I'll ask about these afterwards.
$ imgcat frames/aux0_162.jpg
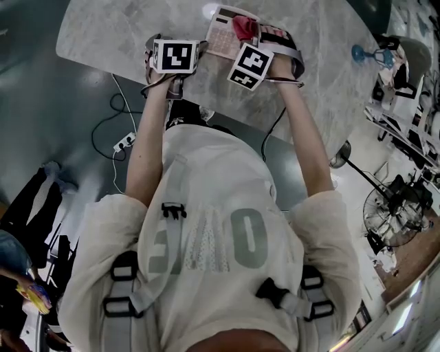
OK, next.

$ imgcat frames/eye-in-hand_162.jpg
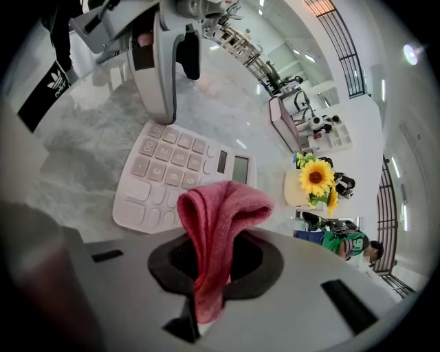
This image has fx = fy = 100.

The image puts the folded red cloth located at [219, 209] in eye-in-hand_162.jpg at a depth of 8.6 cm.
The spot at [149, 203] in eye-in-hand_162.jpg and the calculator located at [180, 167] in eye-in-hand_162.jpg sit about 4.8 cm from each other.
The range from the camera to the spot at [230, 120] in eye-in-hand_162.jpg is 19.6 cm.
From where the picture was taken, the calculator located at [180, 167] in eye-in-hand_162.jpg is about 10.5 cm away.
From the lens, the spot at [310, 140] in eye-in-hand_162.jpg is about 250.9 cm away.
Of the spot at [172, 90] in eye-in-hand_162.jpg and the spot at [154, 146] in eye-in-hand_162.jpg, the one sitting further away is the spot at [154, 146] in eye-in-hand_162.jpg.
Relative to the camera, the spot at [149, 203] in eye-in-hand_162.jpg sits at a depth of 8.4 cm.
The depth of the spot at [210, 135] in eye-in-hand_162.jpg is 16.1 cm.
